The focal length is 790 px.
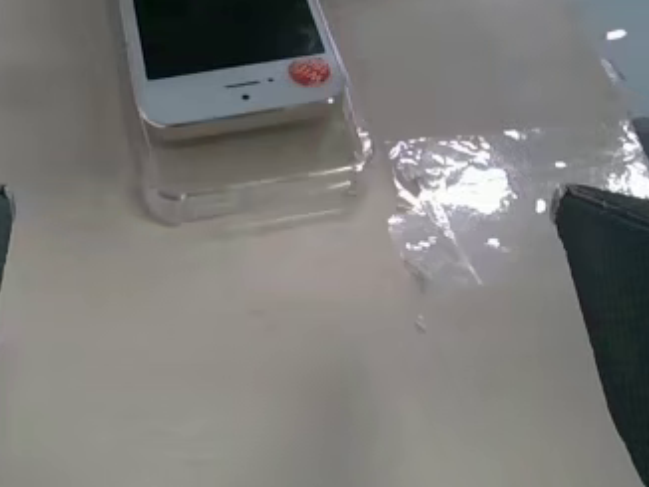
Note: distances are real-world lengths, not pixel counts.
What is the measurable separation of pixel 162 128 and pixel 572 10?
13.1 cm

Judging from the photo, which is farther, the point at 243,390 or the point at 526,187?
the point at 526,187

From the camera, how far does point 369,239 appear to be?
190mm

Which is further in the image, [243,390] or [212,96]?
[212,96]

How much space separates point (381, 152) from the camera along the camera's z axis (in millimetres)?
205

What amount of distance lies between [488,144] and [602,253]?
12.0 cm

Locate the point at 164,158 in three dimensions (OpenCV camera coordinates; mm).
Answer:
(-40, -22, 196)

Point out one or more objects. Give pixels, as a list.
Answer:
- clear plastic phone case (253, 177)

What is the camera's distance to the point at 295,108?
0.200 metres

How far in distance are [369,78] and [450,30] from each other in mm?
33

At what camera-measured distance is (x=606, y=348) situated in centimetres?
9.5

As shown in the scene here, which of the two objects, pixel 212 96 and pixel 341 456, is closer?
pixel 341 456

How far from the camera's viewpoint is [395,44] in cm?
22.9

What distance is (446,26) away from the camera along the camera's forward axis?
0.234 m

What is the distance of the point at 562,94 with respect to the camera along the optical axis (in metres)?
0.222

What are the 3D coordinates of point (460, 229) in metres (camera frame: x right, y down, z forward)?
(0.032, -0.004, 0.194)

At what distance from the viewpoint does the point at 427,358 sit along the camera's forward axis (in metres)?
0.173
